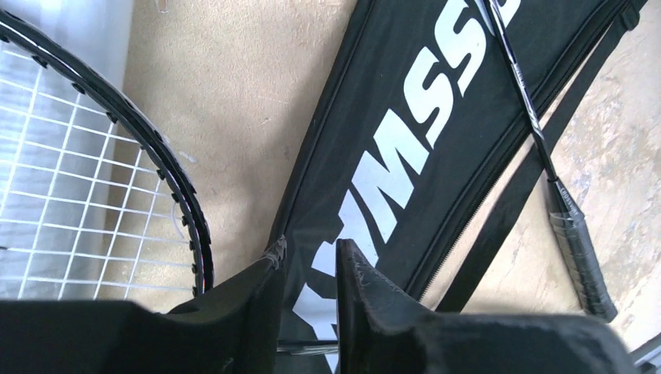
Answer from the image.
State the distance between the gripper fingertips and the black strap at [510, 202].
203 mm.
